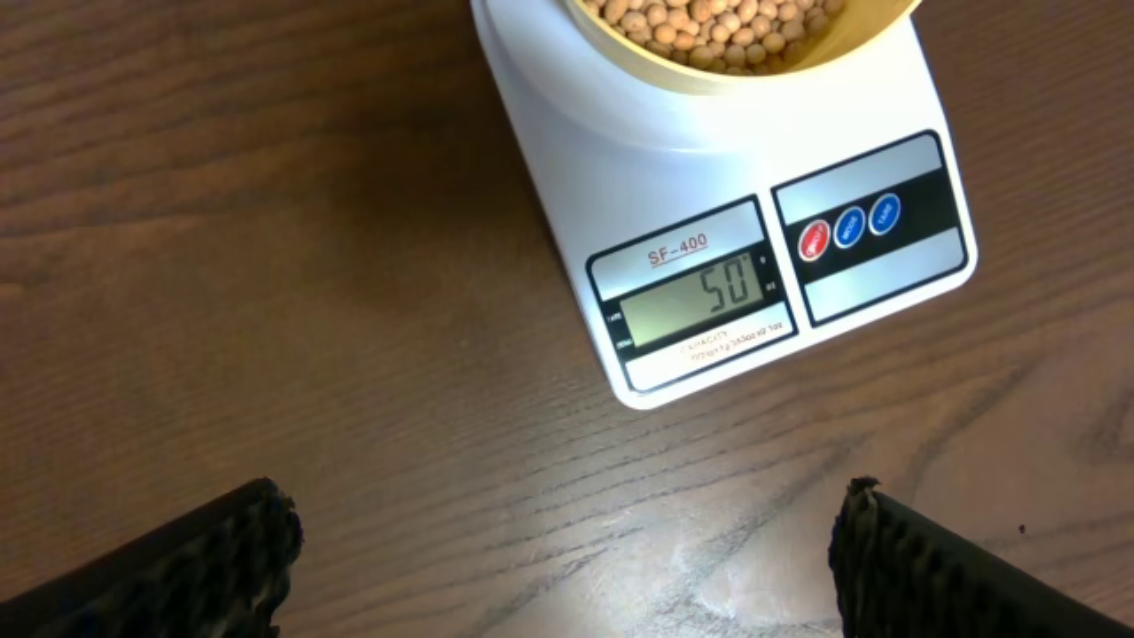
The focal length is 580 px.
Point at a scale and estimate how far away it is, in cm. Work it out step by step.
Position in the image: (757, 213)
Edge pixels: (545, 210), (928, 69)
Span in the image = √((928 − 545)² + (210 − 69)²) = 408 px
True span ≈ 15.1 cm
Distance = focal length × true span ÷ span in the image = 580 × 15.1 ÷ 408 = 21.5 cm
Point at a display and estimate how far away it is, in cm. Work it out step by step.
Position in the image: (718, 289)
Edge pixels: (628, 322), (756, 275)
Span in the image = √((756 − 628)² + (322 − 275)²) = 136 px
True span ≈ 5.1 cm
Distance = focal length × true span ÷ span in the image = 580 × 5.1 ÷ 136 = 21.8 cm
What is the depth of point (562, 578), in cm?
23.2
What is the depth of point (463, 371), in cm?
22.7
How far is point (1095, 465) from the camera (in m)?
0.242
